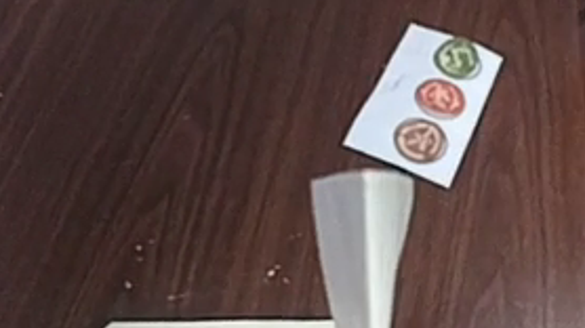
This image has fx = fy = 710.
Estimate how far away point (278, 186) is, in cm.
39.3
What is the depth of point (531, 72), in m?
0.47
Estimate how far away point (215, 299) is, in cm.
34.6
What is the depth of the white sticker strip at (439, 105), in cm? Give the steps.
Real size ≈ 6.6 cm
Opposite edges: (380, 81), (477, 122)
Size in pixels = √((477 - 380)² + (122 - 81)²) = 105 px
Distance = focal length × real size / size in pixels = 710 × 6.6 / 105 = 44.6 cm
